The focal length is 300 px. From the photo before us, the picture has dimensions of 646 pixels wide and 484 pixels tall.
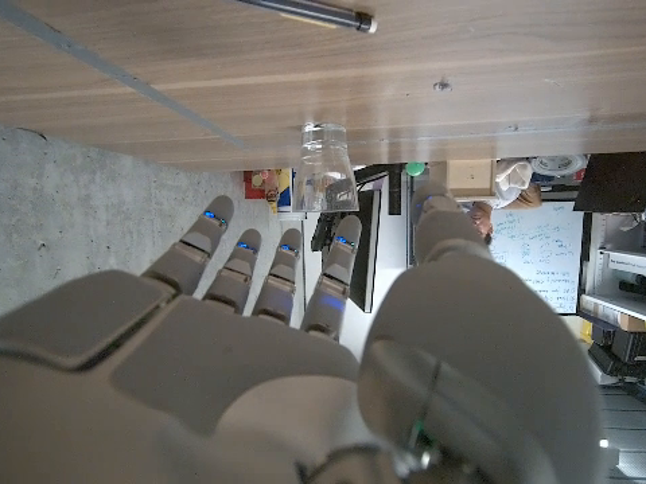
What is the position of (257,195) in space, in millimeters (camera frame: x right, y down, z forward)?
(-244, -160, 1120)

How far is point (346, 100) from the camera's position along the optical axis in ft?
1.014

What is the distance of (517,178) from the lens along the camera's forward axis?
923 mm

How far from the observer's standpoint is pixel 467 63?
0.242 metres

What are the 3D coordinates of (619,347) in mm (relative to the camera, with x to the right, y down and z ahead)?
(2027, 668, 2012)

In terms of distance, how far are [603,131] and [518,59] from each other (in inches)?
15.02

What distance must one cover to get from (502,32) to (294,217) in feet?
3.020

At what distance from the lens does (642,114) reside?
0.401 metres

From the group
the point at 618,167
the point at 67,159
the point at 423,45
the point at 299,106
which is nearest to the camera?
the point at 423,45

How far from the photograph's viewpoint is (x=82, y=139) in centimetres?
42.0

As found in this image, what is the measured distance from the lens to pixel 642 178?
78.8 centimetres

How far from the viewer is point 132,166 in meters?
0.571

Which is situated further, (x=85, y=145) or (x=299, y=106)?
(x=85, y=145)

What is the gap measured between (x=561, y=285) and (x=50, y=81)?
2785mm

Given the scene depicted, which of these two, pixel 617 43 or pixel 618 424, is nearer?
pixel 617 43

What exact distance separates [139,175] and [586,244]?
273.0cm

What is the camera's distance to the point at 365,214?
97.4cm
